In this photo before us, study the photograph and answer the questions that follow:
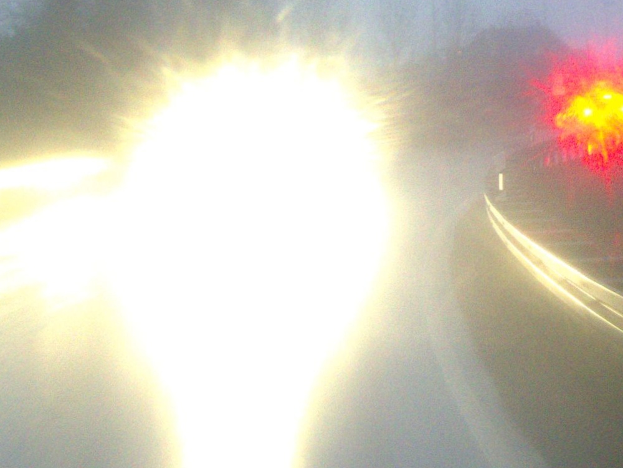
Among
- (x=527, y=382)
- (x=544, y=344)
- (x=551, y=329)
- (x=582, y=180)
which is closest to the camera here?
(x=527, y=382)

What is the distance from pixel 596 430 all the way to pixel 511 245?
12126mm

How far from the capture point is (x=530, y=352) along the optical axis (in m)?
16.4

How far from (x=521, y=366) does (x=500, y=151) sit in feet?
29.5

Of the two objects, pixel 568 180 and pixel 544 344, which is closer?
pixel 544 344

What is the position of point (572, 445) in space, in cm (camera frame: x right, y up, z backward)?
(138, -111, -1134)

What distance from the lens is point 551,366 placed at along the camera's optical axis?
1536 cm

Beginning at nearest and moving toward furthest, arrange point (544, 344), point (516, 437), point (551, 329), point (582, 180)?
point (516, 437), point (544, 344), point (551, 329), point (582, 180)

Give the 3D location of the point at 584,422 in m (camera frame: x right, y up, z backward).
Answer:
(1.56, -1.07, -12.31)

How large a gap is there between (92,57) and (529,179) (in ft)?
98.9

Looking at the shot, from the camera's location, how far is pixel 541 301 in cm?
2183

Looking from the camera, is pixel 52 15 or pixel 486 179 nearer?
pixel 486 179

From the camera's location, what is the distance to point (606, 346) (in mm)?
16497

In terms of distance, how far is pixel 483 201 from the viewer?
956 inches

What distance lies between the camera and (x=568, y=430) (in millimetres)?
12122

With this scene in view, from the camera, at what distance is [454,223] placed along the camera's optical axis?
24.3 meters

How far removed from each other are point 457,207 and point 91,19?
29894 mm

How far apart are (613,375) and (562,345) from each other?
2349 mm

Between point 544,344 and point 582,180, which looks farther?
point 582,180

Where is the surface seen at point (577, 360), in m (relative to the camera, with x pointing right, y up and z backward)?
(1.97, -0.93, -15.92)

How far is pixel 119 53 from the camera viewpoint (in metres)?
53.6

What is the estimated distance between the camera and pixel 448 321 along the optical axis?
19.1 meters

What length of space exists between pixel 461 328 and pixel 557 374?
127 inches
